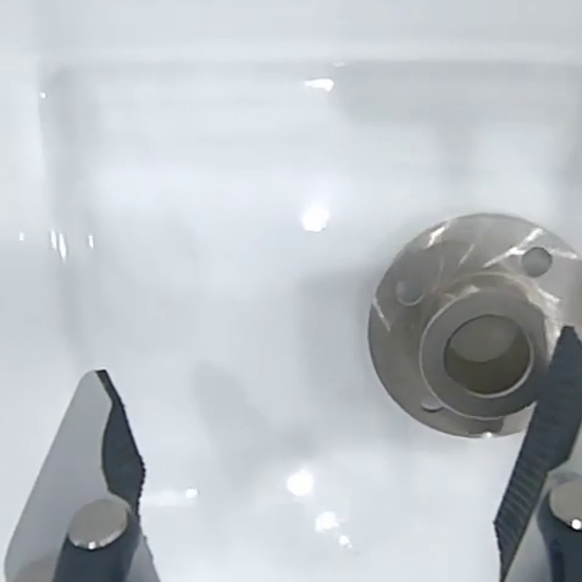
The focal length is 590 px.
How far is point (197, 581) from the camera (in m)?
0.21
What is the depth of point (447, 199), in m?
0.15
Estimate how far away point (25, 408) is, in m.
0.19
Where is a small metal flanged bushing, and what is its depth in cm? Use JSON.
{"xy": [471, 309], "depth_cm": 15.0}
